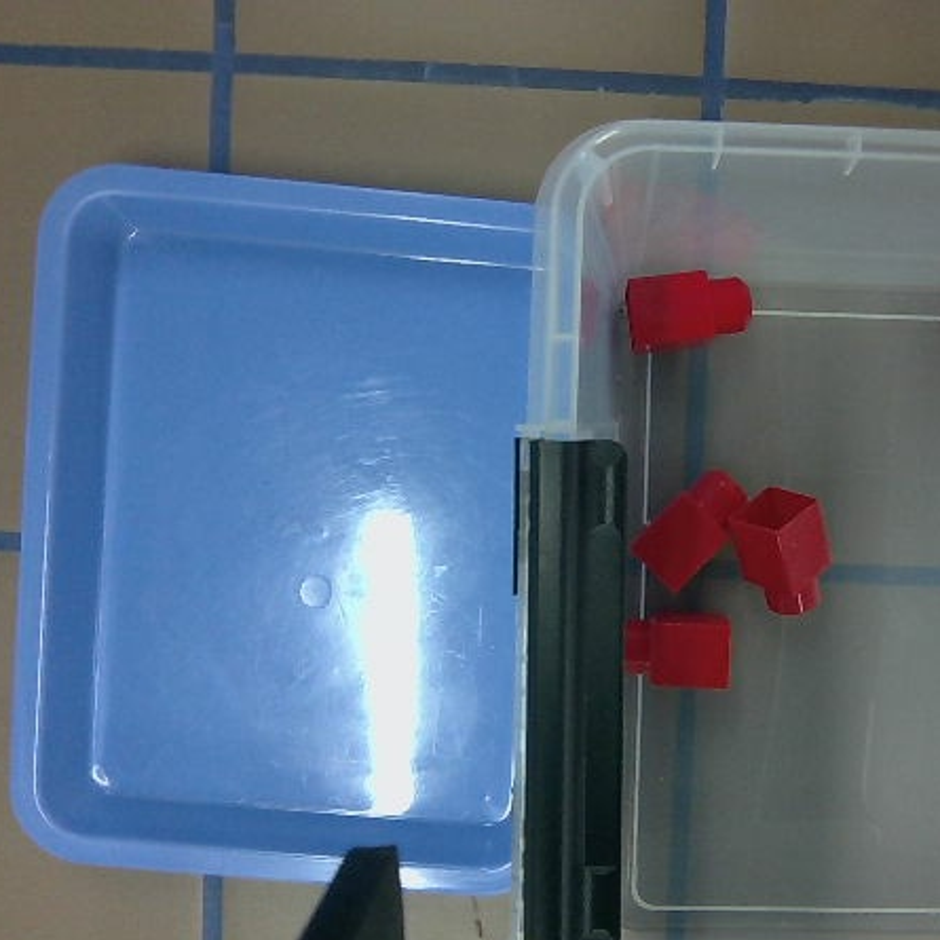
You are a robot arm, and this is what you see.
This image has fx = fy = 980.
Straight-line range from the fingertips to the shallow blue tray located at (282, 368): 39.2cm.
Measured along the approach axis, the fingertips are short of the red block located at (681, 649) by 29.5cm.
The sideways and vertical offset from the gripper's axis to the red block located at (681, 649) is 1.5cm right and 4.1cm down.
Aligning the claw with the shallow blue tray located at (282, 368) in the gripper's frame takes 18.1cm left and 9.0cm up.
